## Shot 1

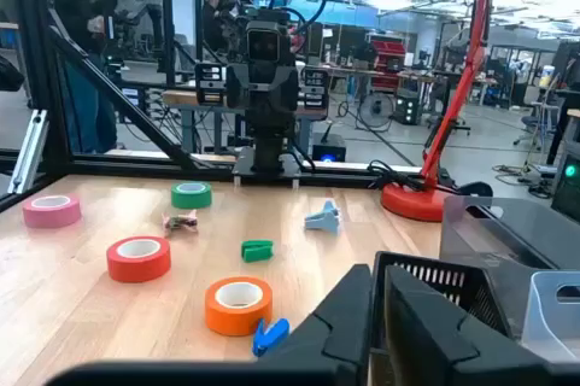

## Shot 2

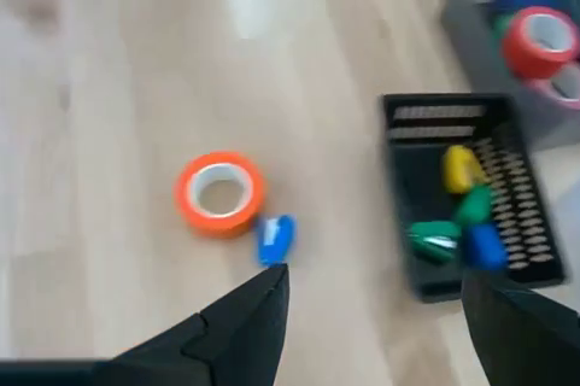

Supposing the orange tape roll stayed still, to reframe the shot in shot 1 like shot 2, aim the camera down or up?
Down
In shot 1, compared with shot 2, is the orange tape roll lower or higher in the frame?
Lower
